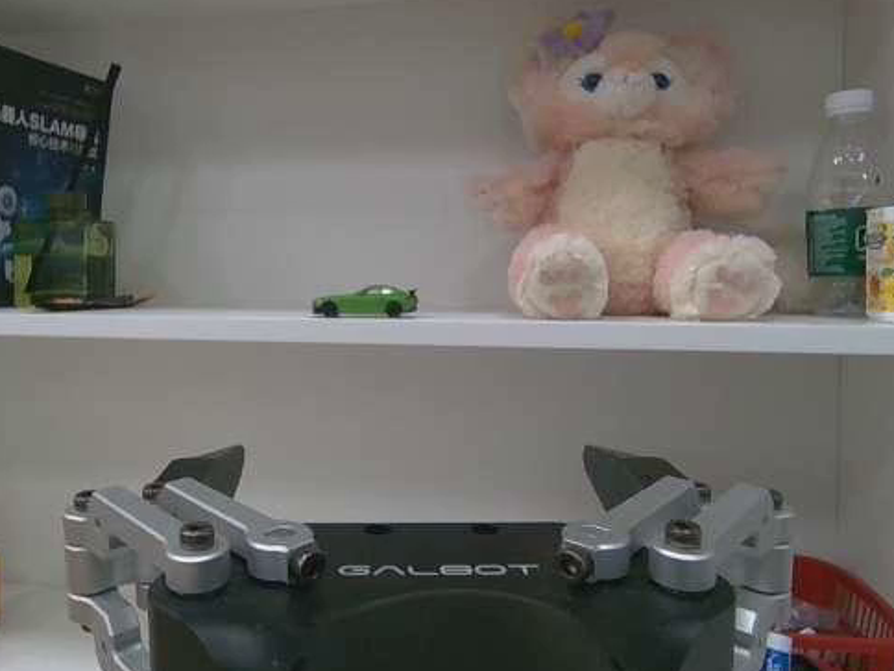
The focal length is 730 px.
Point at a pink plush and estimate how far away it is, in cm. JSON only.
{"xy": [623, 108], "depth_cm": 59.7}
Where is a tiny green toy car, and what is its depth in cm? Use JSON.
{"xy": [377, 300], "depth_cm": 55.4}
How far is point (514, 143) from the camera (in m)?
0.741
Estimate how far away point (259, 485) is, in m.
0.813
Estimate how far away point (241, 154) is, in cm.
81.0
